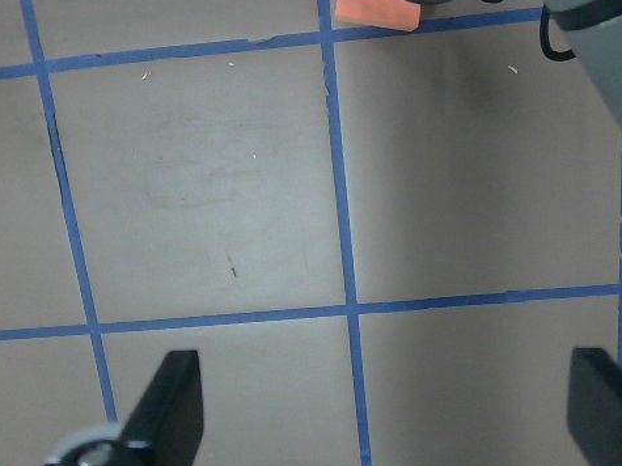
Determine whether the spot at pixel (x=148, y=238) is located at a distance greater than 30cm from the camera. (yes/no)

Yes

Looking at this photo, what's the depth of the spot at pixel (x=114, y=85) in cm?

50.7

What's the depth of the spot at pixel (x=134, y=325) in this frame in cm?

55.7

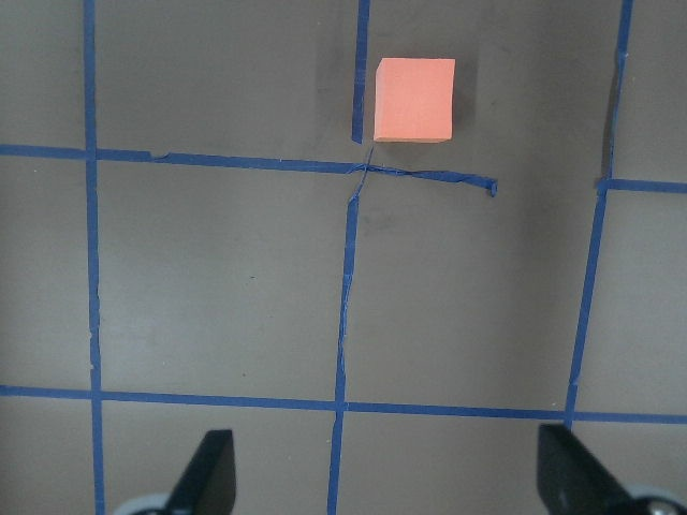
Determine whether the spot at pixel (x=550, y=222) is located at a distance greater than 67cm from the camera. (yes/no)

No

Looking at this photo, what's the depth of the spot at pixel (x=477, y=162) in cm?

46.9

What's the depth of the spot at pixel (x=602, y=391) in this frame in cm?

51.3

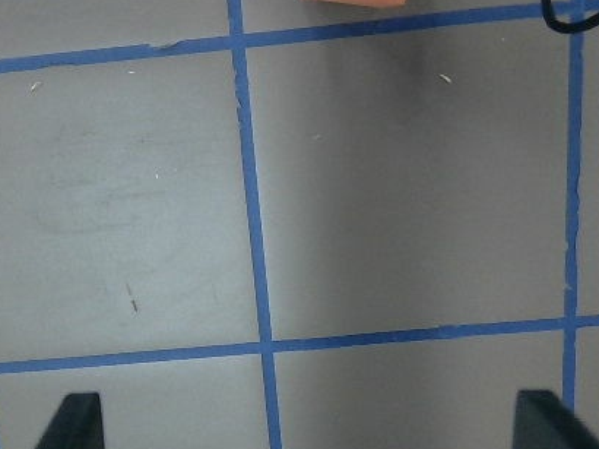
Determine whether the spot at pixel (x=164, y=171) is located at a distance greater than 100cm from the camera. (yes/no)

No

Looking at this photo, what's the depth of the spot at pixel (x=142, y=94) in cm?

49.3

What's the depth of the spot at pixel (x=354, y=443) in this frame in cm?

55.0

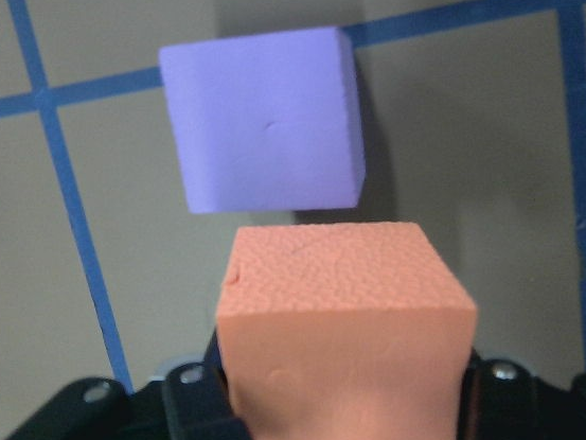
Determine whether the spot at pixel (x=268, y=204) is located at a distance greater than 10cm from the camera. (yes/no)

Yes

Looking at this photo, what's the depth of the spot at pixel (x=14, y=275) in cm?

25.2

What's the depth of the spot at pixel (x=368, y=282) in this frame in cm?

11.9

